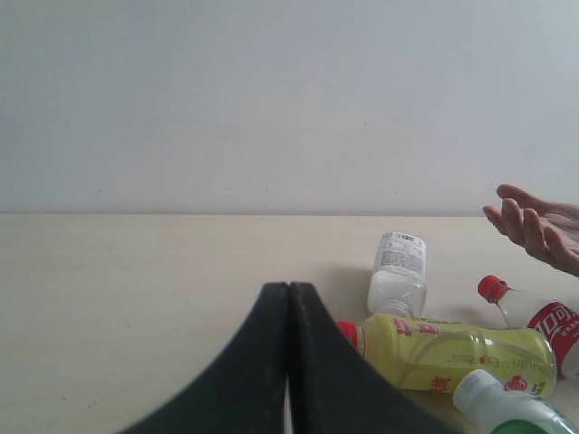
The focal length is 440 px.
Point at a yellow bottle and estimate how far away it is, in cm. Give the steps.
Location: (421, 354)
Edge pixels: (443, 391), (450, 322)
Apparent size = √((450 − 443)² + (391 − 322)²) = 69 px
Physical size ≈ 5.8 cm
Distance = focal length × physical size / apparent size = 440 × 5.8 / 69 = 37.0 cm
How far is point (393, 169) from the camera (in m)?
0.789
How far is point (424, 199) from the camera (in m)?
0.836
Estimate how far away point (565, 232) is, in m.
0.467
